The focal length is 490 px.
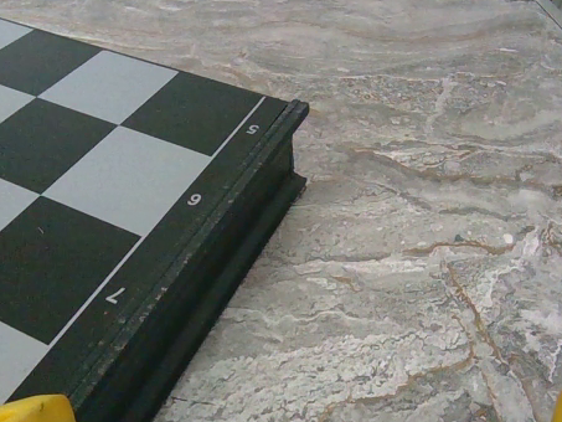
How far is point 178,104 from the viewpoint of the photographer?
193mm

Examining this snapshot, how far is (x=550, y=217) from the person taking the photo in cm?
20.5

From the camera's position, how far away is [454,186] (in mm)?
218

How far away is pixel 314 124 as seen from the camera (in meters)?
0.249

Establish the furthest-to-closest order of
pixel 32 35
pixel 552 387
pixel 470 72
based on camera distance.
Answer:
pixel 470 72 → pixel 32 35 → pixel 552 387

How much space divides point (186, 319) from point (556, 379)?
5.02 inches

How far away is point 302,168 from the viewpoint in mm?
227

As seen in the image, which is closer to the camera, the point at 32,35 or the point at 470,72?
the point at 32,35

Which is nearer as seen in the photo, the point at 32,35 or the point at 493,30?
the point at 32,35

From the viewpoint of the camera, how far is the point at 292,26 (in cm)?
31.7

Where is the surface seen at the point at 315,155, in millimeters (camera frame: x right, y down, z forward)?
(17, -26, 233)

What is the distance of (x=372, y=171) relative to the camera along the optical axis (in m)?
0.226

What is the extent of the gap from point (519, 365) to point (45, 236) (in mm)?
160

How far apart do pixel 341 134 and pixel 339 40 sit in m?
0.093

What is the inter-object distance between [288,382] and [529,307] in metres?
0.095

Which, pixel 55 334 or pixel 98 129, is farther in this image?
pixel 98 129

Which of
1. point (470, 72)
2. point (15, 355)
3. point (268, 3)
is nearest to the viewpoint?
point (15, 355)

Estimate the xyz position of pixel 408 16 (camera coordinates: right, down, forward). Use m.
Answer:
(0.087, -0.131, 0.328)

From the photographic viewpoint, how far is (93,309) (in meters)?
0.132

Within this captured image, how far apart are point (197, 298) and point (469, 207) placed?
124 mm

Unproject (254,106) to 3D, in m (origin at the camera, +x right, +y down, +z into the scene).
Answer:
(-0.010, -0.041, 0.192)

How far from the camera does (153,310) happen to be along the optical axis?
0.131 meters

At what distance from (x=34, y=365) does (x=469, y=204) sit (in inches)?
6.91
